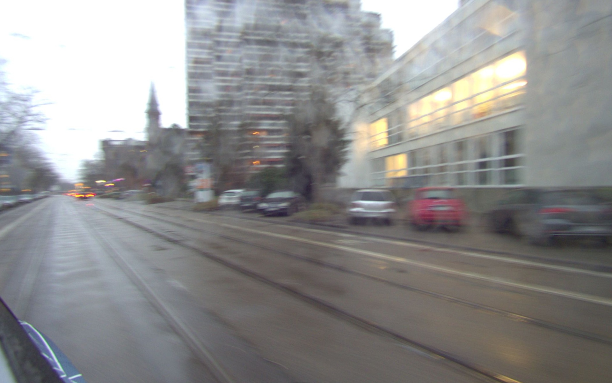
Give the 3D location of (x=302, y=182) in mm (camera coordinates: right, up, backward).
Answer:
(47, 636, -25090)

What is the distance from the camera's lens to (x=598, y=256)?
21.6 feet

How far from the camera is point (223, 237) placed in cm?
973

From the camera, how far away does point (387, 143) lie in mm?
29508

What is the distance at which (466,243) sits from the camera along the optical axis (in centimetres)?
805

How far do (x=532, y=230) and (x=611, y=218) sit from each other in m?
1.51

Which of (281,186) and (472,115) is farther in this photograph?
(281,186)

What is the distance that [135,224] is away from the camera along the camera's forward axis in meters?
14.3

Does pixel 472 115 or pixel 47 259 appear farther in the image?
pixel 472 115

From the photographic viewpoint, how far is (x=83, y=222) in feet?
53.8

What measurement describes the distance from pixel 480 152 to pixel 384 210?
12.6 m

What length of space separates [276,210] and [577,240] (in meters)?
12.2

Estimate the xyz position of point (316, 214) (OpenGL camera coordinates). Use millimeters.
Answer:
(630, -998, -13712)

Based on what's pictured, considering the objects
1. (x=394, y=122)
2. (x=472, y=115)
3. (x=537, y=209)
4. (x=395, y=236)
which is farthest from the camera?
(x=394, y=122)

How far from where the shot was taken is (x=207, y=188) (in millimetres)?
29623

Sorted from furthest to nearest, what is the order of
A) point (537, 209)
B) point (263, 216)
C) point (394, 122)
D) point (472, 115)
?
point (394, 122) → point (472, 115) → point (263, 216) → point (537, 209)

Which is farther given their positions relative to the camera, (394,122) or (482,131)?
(394,122)

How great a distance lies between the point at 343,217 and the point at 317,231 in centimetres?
453

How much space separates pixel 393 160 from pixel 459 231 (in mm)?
18535

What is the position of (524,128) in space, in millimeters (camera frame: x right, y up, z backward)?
(10627, 2861, -15170)

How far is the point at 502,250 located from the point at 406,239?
230cm

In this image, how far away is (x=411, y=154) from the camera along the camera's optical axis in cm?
2586

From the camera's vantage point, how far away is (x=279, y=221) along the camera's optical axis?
14.6 metres
